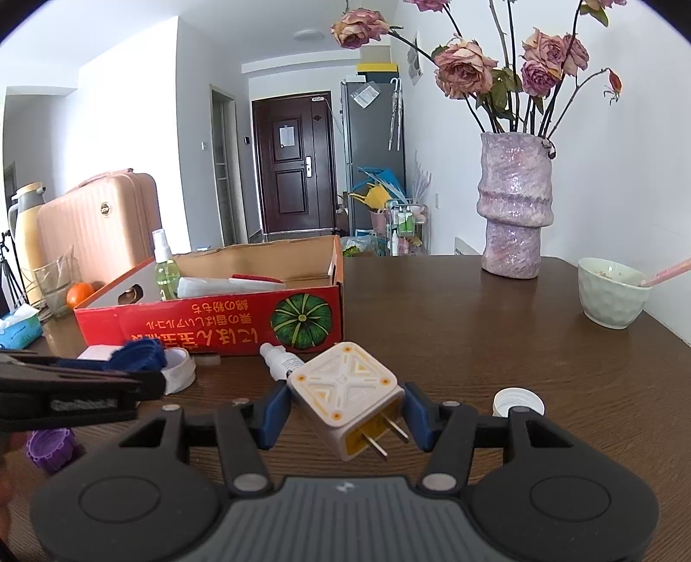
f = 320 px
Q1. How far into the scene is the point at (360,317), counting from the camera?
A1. 15.3 in or so.

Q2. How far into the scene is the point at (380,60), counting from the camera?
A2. 108.5 in or so.

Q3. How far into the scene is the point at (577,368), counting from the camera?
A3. 10.2 in or so.

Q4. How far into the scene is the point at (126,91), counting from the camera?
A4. 76.3 in or so.

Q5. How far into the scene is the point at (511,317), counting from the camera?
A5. 14.4 in or so.

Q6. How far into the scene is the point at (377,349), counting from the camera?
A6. 12.6 in or so.

